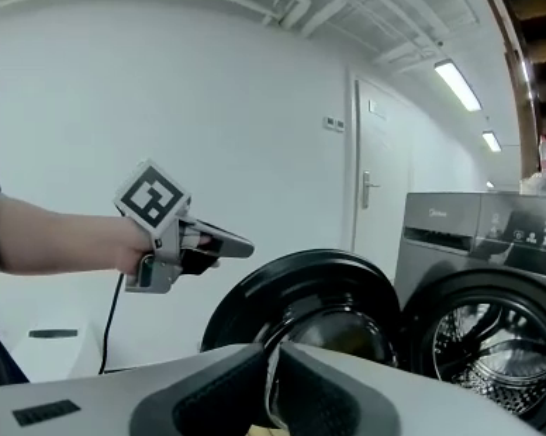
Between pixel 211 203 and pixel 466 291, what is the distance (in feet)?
4.091

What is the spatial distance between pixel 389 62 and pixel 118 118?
247.6 centimetres

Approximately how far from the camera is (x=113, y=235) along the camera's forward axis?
0.718 feet

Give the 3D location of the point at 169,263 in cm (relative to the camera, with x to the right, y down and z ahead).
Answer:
(-12.9, 5.5, 24.6)

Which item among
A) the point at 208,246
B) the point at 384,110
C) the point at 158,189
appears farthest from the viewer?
the point at 384,110

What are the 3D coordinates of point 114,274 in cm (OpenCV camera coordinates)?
(-89.4, 30.3, 100.6)

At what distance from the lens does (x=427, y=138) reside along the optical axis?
91.39 inches

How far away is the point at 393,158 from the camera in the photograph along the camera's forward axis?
199.1cm

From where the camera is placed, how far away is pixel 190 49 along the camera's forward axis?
3.766 ft

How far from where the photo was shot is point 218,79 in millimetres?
1242

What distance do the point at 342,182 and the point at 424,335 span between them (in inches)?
57.00

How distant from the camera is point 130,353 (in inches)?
40.31

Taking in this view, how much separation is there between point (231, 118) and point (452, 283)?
1.375 meters

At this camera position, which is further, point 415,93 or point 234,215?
point 415,93

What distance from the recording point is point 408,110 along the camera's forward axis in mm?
2112

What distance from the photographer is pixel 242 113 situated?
132.8 centimetres

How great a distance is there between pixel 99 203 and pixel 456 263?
4.928 ft

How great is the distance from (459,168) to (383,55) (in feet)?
8.172

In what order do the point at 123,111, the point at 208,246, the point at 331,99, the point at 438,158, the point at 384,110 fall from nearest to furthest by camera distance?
1. the point at 208,246
2. the point at 123,111
3. the point at 331,99
4. the point at 384,110
5. the point at 438,158

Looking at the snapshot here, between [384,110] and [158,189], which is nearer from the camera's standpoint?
[158,189]

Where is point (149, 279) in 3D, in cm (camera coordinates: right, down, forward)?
(-15.6, 7.5, 24.0)

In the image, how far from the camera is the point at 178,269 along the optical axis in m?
0.255
